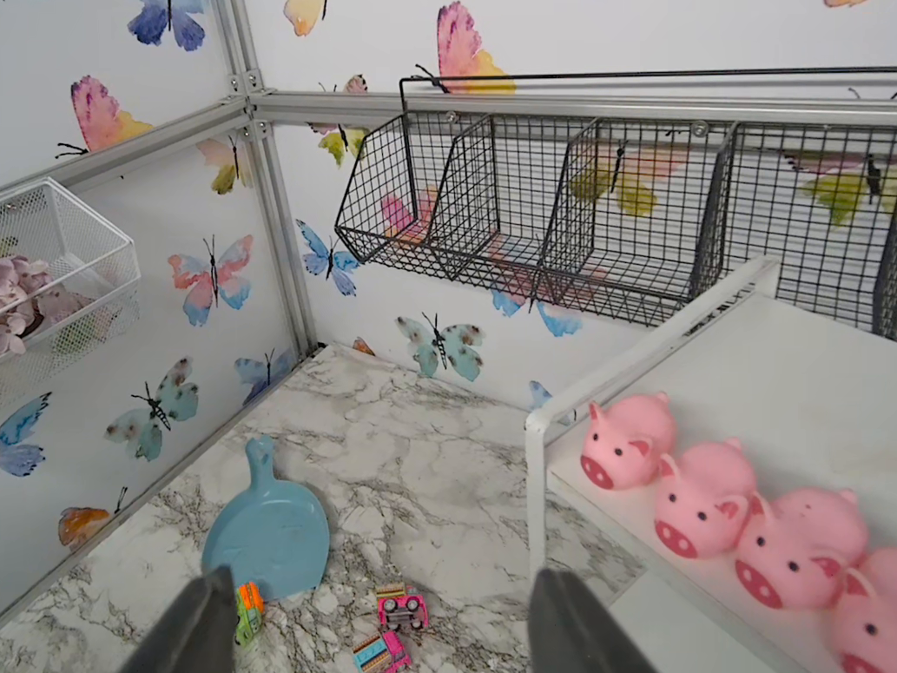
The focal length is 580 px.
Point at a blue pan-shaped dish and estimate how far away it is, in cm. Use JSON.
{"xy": [267, 537], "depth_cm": 67.4}
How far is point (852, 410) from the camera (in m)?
0.28
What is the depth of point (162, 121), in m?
0.76
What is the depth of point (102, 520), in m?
0.80
